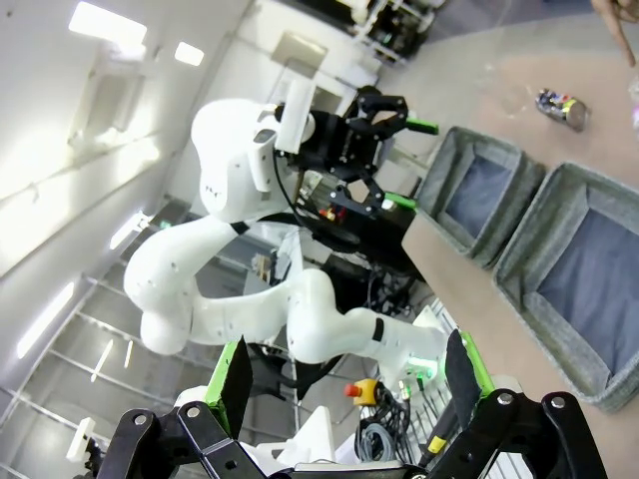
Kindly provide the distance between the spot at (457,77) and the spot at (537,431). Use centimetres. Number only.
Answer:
318
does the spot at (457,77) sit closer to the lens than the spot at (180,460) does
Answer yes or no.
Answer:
No.
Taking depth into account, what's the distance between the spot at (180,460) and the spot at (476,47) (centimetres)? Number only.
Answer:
326
